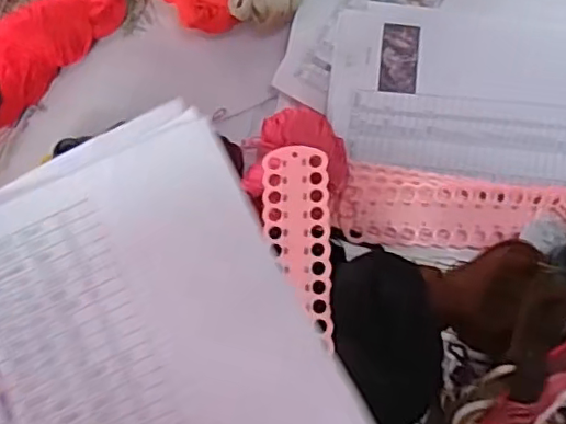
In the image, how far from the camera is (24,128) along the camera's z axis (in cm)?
66.2

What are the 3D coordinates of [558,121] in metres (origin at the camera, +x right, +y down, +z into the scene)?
(0.251, -0.086, 0.609)

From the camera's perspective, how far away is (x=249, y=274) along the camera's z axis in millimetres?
367

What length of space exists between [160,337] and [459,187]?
350 mm

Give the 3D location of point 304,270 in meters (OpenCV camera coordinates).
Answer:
(0.016, 0.048, 0.559)

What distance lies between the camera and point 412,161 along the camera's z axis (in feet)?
2.014

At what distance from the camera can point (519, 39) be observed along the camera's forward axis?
628 millimetres

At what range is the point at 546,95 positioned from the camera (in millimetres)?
614

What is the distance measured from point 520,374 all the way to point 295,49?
344 mm

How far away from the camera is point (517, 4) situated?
0.642 meters

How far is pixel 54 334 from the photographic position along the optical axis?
1.173ft

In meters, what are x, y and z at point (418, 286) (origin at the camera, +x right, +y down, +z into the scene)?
(0.106, 0.057, 0.532)

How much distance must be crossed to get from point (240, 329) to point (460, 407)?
0.266 meters

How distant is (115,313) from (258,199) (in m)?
0.244

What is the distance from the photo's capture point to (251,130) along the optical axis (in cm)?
65.4

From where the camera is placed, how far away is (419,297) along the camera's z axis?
530 millimetres

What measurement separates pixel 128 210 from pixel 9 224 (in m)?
0.066
